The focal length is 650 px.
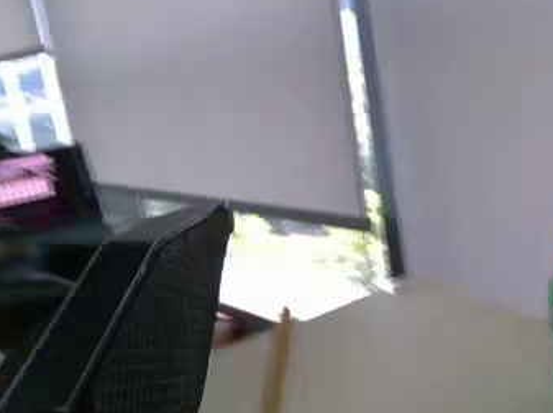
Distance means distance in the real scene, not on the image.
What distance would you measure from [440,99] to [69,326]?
2.842 ft

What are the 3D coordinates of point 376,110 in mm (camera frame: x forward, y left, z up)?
(990, -155, 149)

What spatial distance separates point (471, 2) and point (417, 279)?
448 millimetres

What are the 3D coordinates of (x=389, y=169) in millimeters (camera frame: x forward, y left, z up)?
(1007, -178, 58)

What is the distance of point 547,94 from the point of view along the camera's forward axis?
0.731 m

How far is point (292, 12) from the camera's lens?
1.068m

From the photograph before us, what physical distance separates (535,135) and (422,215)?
0.254 m

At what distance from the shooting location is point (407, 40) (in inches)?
35.45

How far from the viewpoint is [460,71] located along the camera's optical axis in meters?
0.836

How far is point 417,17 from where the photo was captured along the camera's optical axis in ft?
2.857

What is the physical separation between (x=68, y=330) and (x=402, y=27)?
0.898 m

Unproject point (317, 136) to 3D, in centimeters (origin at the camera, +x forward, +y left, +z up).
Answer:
(111.8, -7.2, 12.1)

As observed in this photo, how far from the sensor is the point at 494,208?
0.854 meters

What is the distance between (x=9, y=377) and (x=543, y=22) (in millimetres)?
760

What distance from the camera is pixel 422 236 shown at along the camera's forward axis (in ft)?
3.249

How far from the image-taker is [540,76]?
733 millimetres

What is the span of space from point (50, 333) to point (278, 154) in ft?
3.817

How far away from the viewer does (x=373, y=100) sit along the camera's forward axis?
0.987 meters
